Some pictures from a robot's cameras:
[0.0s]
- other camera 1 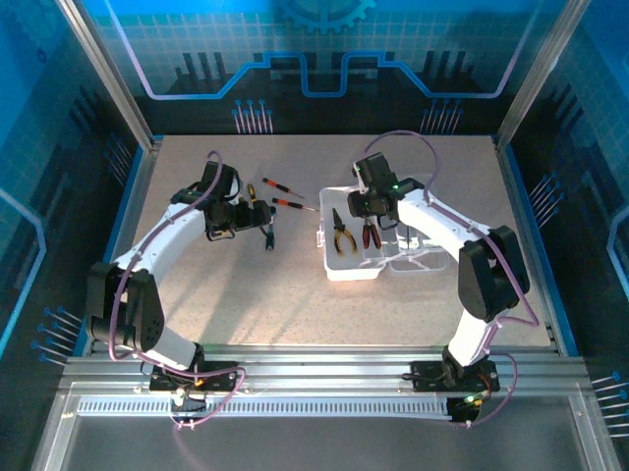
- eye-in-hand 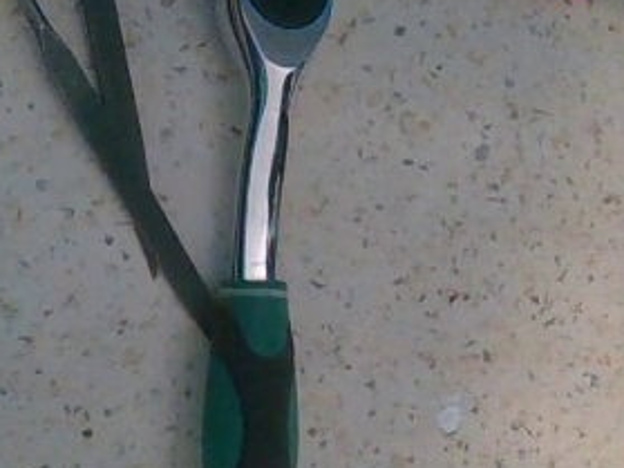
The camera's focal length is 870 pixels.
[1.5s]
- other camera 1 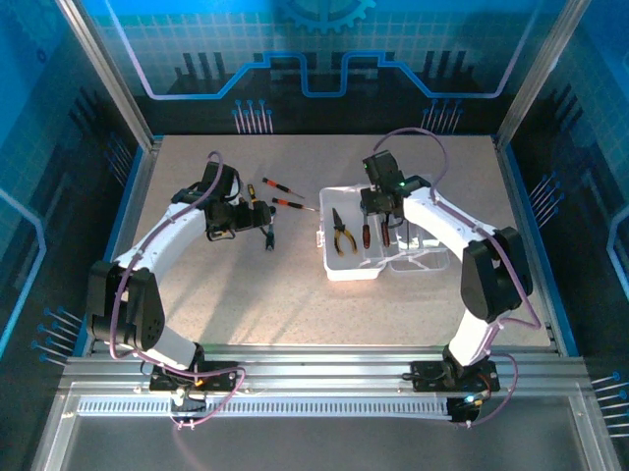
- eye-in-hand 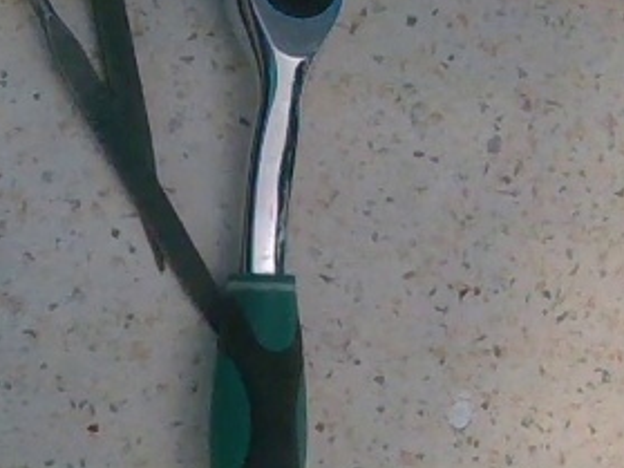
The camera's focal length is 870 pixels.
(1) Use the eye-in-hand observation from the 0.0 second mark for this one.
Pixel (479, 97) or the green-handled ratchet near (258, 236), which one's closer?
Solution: the green-handled ratchet near (258, 236)
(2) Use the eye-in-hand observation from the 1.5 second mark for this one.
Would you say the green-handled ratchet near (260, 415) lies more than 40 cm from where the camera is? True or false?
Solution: false
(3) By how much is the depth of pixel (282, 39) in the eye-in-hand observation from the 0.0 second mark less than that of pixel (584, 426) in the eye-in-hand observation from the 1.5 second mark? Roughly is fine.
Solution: 5 cm
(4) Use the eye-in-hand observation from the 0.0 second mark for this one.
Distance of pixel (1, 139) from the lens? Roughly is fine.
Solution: 19 cm
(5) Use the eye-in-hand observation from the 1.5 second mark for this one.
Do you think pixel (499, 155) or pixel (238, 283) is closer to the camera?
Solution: pixel (238, 283)
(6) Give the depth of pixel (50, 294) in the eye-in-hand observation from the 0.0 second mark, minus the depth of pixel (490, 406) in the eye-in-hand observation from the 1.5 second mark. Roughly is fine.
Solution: -4 cm
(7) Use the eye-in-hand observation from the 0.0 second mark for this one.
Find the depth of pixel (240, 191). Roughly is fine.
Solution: 21 cm
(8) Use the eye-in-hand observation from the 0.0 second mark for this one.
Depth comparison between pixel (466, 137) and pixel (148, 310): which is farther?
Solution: pixel (466, 137)
